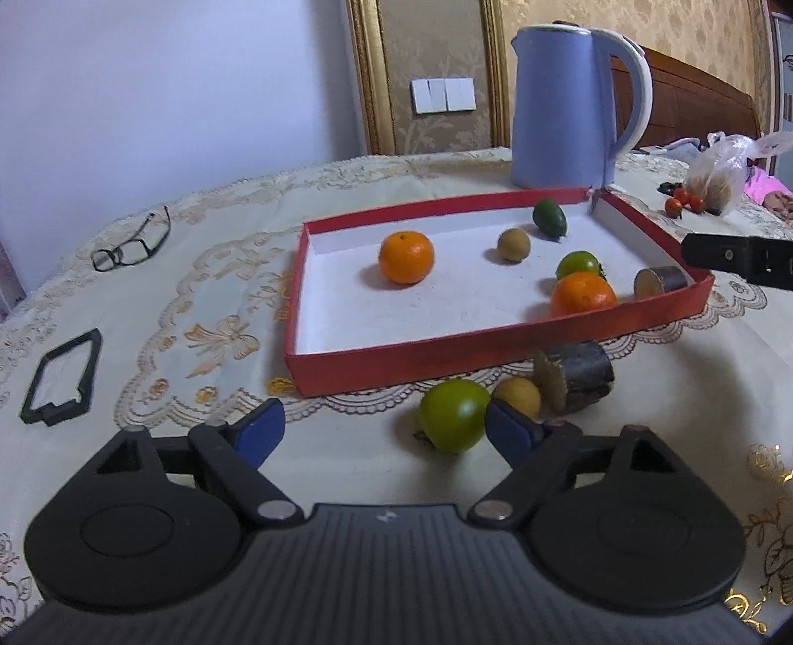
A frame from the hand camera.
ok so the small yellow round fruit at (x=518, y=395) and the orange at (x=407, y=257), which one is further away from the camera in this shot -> The more distant is the orange.
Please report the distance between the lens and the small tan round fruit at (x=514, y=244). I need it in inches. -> 11.4in, roughly.
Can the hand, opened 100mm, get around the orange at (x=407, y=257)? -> Yes.
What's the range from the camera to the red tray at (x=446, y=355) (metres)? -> That's 0.199m.
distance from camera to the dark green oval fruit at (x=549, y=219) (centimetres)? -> Roughly 32.1cm.
